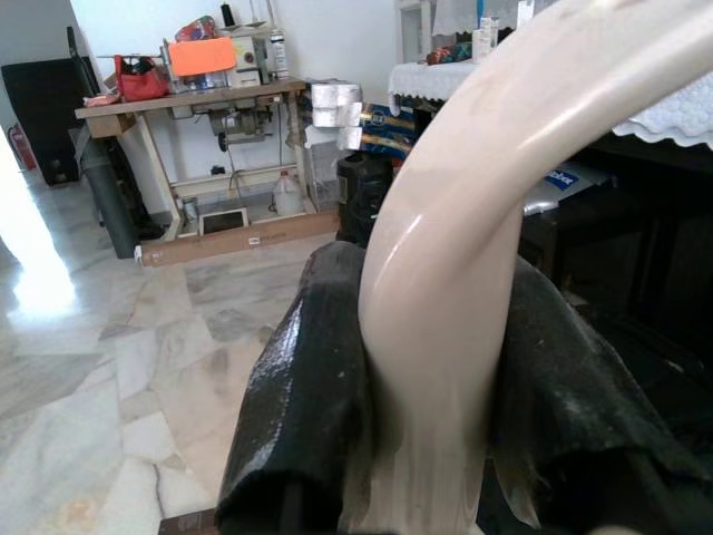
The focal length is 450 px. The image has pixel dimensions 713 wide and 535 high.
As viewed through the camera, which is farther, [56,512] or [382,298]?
[56,512]

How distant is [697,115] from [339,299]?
2.950 ft

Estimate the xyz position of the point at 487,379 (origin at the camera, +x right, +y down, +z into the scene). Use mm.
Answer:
(19, 17, 64)

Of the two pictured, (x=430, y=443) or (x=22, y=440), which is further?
(x=22, y=440)

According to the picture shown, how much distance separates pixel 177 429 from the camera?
112.1 centimetres

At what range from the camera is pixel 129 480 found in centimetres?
100.2

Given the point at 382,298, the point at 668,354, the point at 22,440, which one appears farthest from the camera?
the point at 22,440

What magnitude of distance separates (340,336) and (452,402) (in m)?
0.019

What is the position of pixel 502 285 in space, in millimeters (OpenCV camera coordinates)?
(19, 3, 58)

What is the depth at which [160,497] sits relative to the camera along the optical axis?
95.6cm

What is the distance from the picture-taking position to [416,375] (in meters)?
0.060

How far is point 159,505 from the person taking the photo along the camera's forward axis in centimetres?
94.1

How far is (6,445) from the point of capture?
3.729 feet

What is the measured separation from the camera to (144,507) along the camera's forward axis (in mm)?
942

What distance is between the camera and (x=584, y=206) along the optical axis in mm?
977

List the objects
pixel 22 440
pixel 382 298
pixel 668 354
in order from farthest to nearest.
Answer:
pixel 22 440, pixel 668 354, pixel 382 298

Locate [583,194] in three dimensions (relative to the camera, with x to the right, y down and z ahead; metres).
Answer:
(0.508, -0.156, 1.004)

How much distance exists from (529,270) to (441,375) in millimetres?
26

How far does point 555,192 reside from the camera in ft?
3.331

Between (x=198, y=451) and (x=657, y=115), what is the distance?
46.65 inches

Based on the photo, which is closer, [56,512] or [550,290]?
[550,290]

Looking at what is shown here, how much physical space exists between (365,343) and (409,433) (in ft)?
0.054
